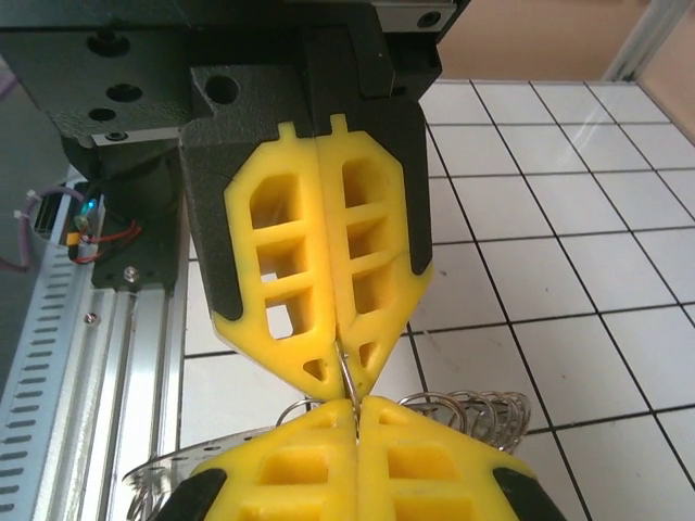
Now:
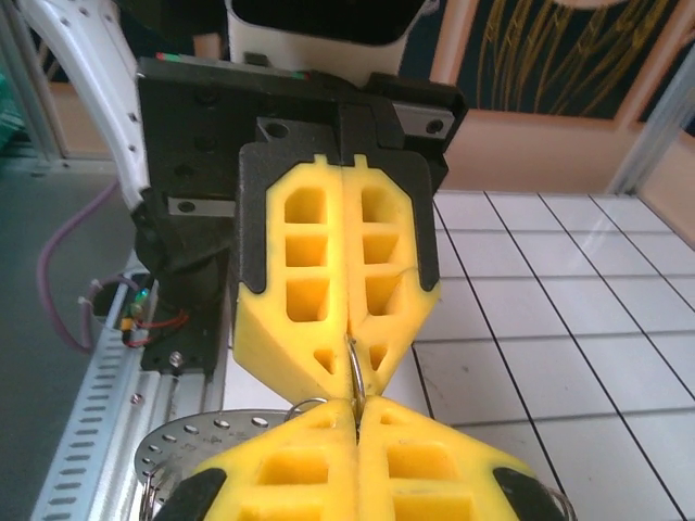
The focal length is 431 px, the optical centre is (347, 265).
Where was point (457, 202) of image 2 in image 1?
[441, 93]
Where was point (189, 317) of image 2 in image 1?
[142, 229]
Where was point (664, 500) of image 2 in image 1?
[633, 393]
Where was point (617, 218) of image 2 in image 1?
[612, 108]
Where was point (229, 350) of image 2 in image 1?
[190, 262]
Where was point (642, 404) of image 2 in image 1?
[621, 302]
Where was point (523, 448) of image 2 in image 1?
[500, 350]
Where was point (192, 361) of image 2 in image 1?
[149, 276]
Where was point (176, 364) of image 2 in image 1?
[132, 279]
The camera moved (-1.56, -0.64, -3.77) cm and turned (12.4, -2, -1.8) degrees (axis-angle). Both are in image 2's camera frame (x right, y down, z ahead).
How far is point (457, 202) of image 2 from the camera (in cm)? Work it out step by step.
Match in image 1: (441, 93)
Lens distortion: small
Without the rotation = (441, 93) rotated by (-12.4, 2, 1.8) degrees = (455, 196)
Shift in y = 196 - 202 = -6 px, too small to triangulate
Estimated depth ~ 69.6 cm
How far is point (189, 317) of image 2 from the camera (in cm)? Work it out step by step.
Match in image 1: (142, 229)
Lens distortion: small
Without the rotation = (142, 229) rotated by (-12.4, 2, 1.8) degrees = (159, 316)
Shift in x = 159 - 189 = -30 px
Pixels from centre = 159 - 347 = -188 px
Depth = (focal length * move right - pixels from centre * move ahead) / shift = (431 * (-1.56) - (-188) * (-3.77)) / (-30) = (-672.36 - 708.76) / (-30) = -1381.12 / (-30) = 46.0 cm
